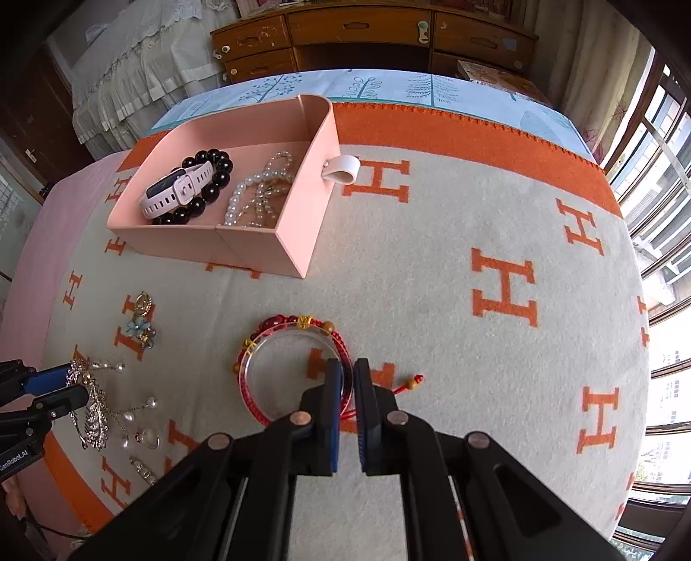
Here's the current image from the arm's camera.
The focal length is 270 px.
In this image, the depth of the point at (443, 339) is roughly 133 mm.
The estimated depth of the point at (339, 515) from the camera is 105 mm.
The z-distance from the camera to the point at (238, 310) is 152 mm.
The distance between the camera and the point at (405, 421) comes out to 76 mm.
